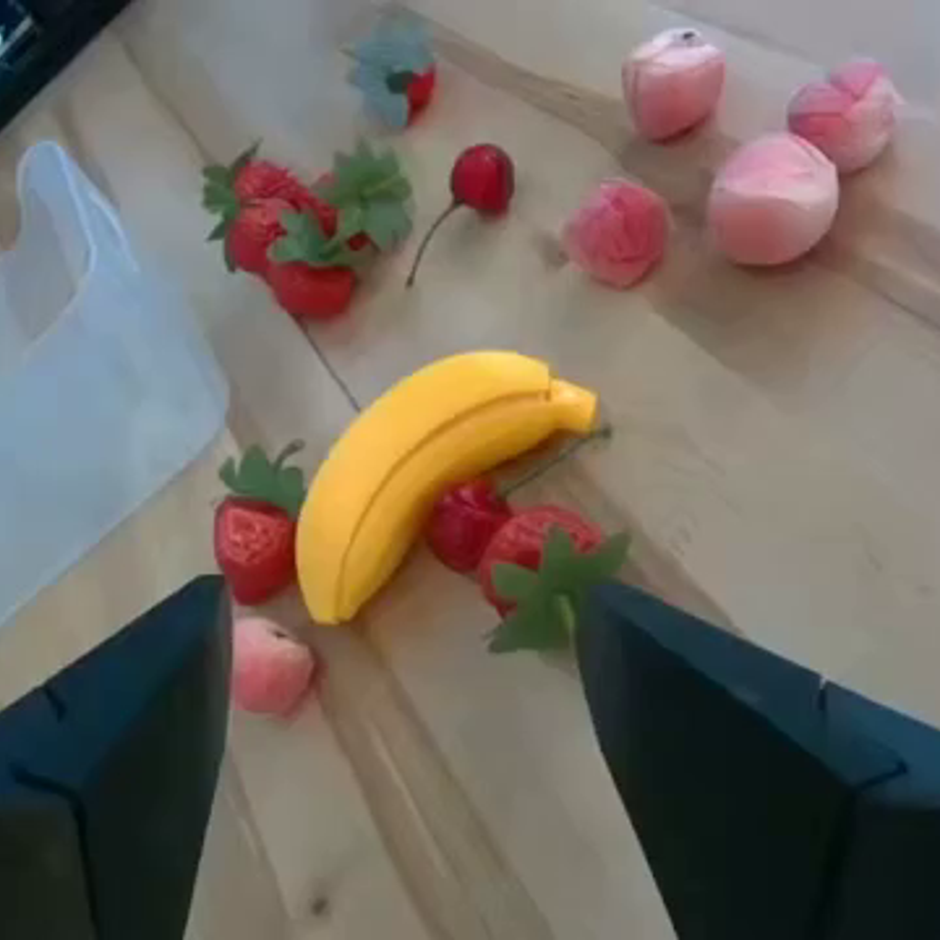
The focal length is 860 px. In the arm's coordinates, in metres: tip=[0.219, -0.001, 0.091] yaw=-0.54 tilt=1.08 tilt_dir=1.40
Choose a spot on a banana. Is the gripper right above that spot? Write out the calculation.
Banana: pixel (473, 408)
Spot straight below the gripper: (670, 791)
Error right in the image ≈ -0.024 m
Error up in the image ≈ 0.096 m
Image right, in the arm's axes = (cos(yaw), sin(yaw)) = (cos(-0.54), sin(-0.54)) = (0.858, -0.514)
Image up, in the arm's axes = (-sin(yaw), cos(yaw)) = (0.514, 0.858)
Move = error right · image right + error up · image up = -0.024 · (0.858, -0.514) + 0.096 · (0.514, 0.858) = (0.029, 0.095) m
Goal = tip + move = (0.219, -0.001) + (0.029, 0.095) = (0.248, 0.094) m
Distance to move = √(0.029² + 0.095²) = 0.099 m
Lined up (within 0.02 m)? 0.099 ≥ 0.02, so no
